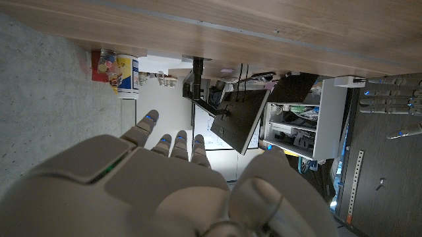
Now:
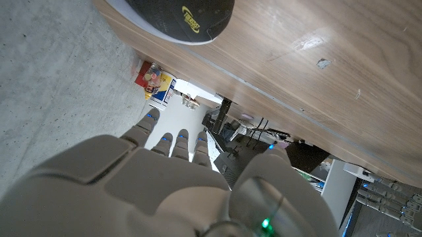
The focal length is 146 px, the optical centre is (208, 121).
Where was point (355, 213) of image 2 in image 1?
[351, 122]
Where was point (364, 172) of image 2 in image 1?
[354, 80]
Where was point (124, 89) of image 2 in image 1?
[84, 93]
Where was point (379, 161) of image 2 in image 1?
[368, 61]
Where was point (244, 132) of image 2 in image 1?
[231, 89]
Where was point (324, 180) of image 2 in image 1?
[318, 104]
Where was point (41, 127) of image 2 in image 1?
out of view
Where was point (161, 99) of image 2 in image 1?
[130, 87]
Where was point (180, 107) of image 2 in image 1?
[158, 89]
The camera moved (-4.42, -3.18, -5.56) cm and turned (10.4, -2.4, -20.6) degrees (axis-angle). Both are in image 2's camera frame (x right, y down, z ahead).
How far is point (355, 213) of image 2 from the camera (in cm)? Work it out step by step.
Match in image 1: (351, 122)
Lens distortion: small, but non-square pixels can throw off triangulation
Depth by eye ≈ 182.6 cm
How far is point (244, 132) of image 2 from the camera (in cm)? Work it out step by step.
Match in image 1: (231, 89)
Lens distortion: small
Corrected for the turn = (231, 89) rotated by (-10.4, 2.4, 20.6) degrees = (242, 126)
Shift in y = 126 - 132 = -6 px, too small to triangulate
Depth by eye ≈ 170.1 cm
